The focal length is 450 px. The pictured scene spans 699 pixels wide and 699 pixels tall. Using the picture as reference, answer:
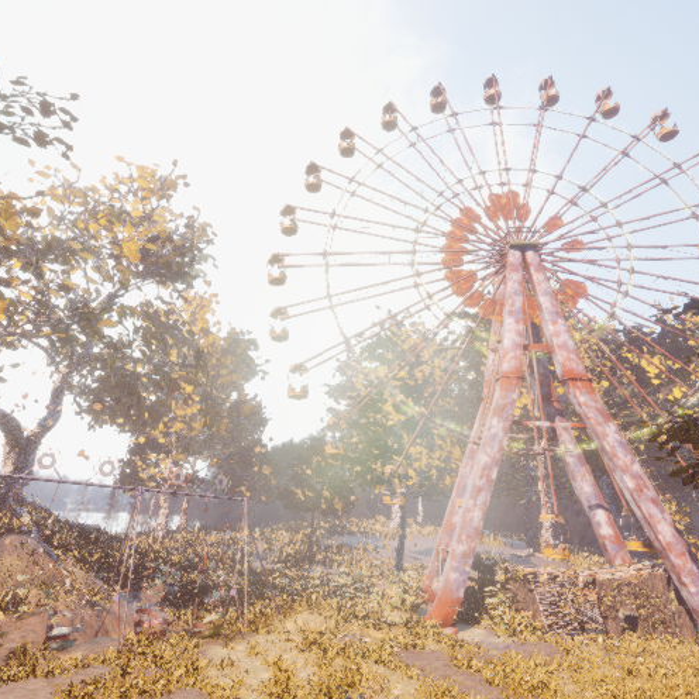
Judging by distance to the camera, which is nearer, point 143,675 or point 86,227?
point 143,675

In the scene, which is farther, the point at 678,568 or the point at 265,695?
the point at 678,568

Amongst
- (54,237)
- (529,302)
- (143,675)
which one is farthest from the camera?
(529,302)

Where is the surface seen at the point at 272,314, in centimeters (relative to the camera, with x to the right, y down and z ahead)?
(-692, -315, 3960)

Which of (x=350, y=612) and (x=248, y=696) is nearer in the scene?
(x=248, y=696)

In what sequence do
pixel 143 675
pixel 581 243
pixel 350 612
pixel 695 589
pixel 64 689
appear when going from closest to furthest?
pixel 64 689, pixel 143 675, pixel 350 612, pixel 695 589, pixel 581 243

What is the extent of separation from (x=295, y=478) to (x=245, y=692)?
128ft

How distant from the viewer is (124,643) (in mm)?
18691

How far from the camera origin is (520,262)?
3701 cm

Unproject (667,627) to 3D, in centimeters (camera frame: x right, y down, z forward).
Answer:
(1839, 1612, 2837)

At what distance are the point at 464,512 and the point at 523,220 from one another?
2526cm

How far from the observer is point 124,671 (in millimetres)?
15487

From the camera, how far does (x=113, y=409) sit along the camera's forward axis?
5193 centimetres

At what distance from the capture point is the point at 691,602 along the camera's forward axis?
27016 mm

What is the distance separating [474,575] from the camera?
33433 mm

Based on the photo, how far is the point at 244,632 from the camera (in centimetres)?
2232

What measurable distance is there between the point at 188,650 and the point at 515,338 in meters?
27.3

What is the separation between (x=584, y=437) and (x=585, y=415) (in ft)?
89.9

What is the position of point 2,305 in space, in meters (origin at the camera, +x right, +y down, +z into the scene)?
(-17.55, -2.26, 21.61)

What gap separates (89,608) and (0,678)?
9.22 m

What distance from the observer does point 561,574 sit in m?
29.6

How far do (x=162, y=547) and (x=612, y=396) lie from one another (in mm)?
56822

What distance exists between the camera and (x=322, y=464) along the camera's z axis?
51.8 metres
